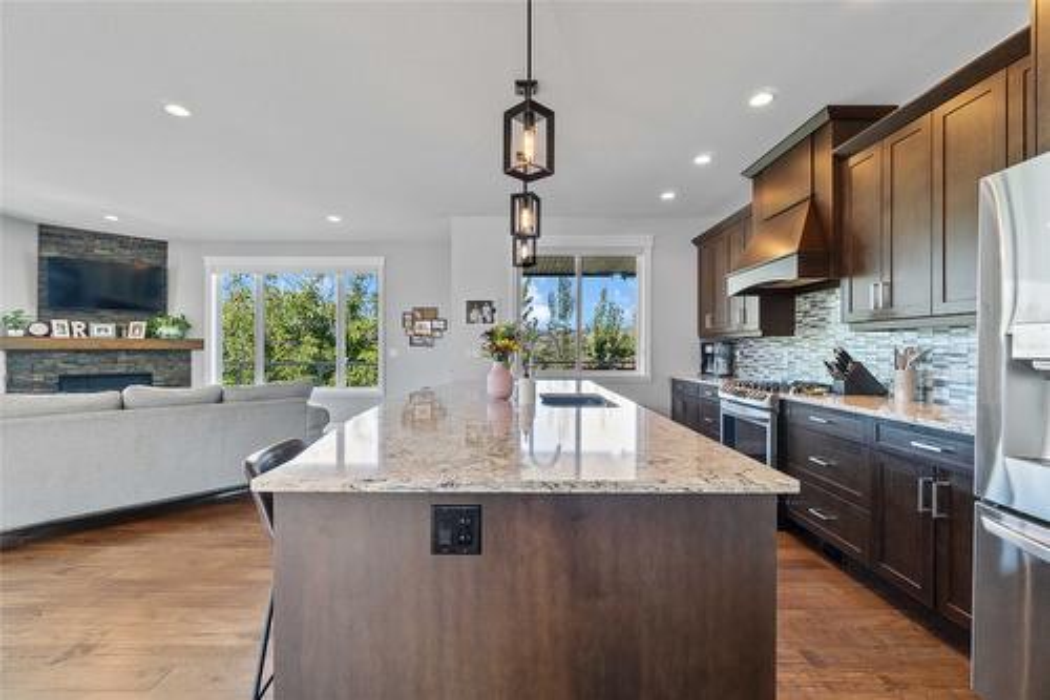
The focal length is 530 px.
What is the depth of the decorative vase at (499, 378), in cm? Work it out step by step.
Endpoints: (498, 361), (498, 400)
True span ≈ 20.4 cm
Span in pixels = 400 - 361 = 39 px
Distance from the camera = focal length × true span / span in pixels = 530 × 20.4 / 39 = 277.2 cm
